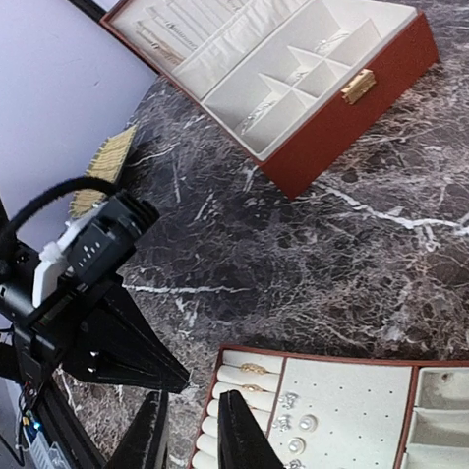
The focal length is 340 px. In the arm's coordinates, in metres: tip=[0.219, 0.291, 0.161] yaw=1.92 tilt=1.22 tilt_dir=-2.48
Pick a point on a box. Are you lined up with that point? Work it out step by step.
Box: at (237, 65)
Spot straight below the gripper: (335, 418)
Error right in the picture ~ -0.004 m
Error up in the picture ~ 0.396 m
Picture right, in the arm's axes = (cos(yaw), sin(yaw)) = (cos(1.92), sin(1.92)) = (-0.342, 0.940)
Picture up, in the arm's axes = (-sin(yaw), cos(yaw)) = (-0.940, -0.342)
Move = error right * picture right + error up * picture up = -0.004 * (-0.342, 0.940) + 0.396 * (-0.940, -0.342) = (-0.371, -0.139) m
Goal = tip + move = (0.219, 0.291) + (-0.371, -0.139) = (-0.152, 0.152) m
Distance to move = sqrt((-0.371)**2 + (-0.139)**2) = 0.396 m
Lined up (within 0.02 m)? 0.396 >= 0.02, so no
